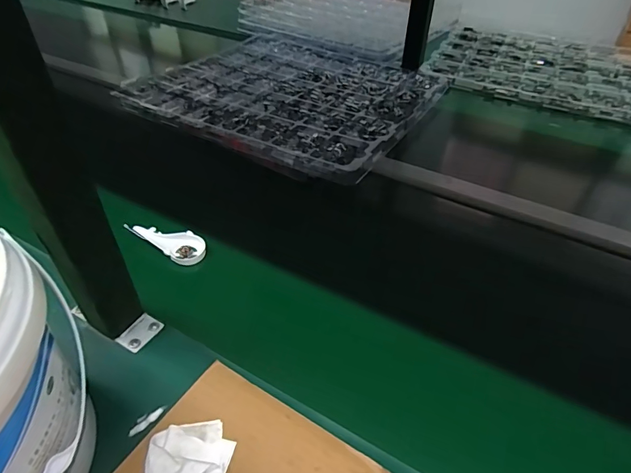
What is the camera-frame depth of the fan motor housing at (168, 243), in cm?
53.3
